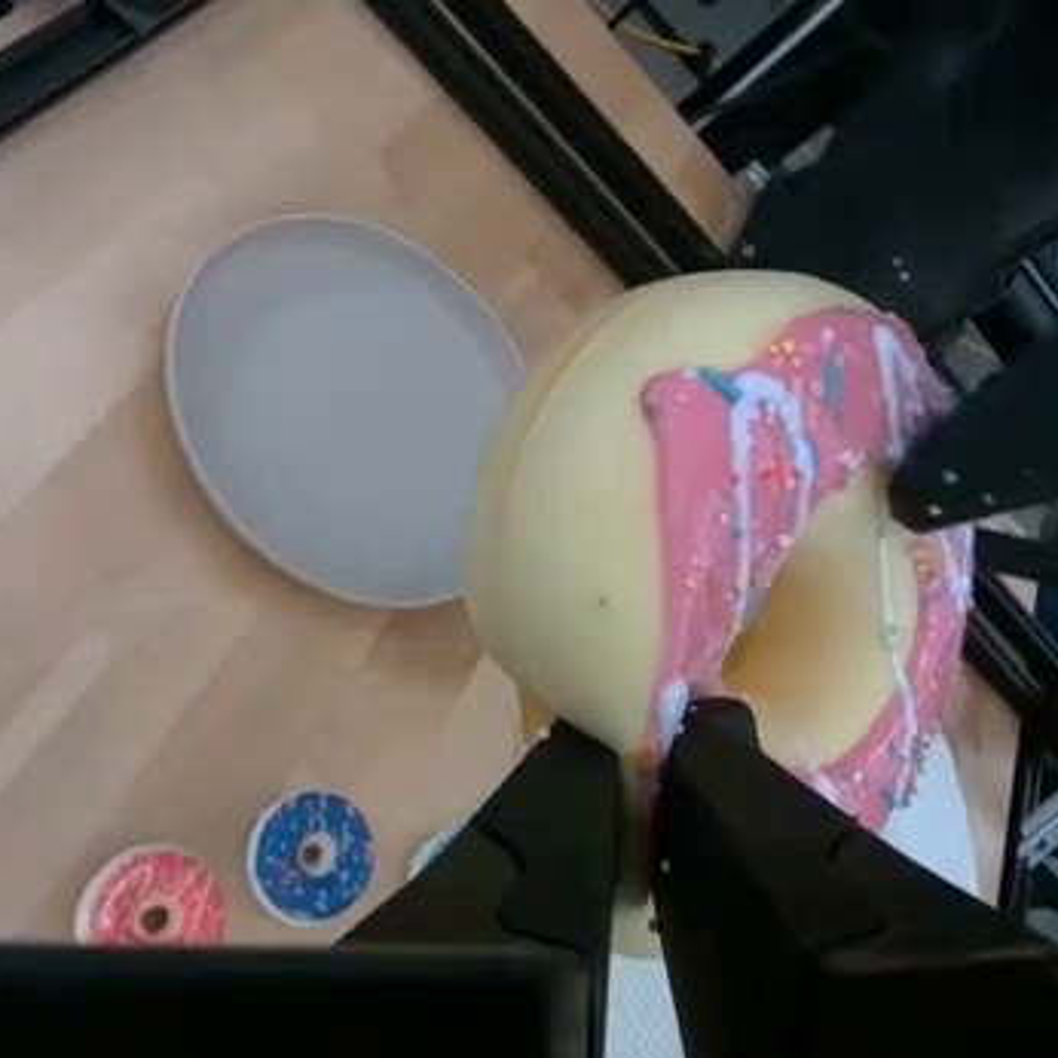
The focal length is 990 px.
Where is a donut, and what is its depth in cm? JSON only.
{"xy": [313, 851], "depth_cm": 37.3}
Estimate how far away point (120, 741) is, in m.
0.353
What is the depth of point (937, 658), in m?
0.128
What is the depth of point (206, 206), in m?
0.440
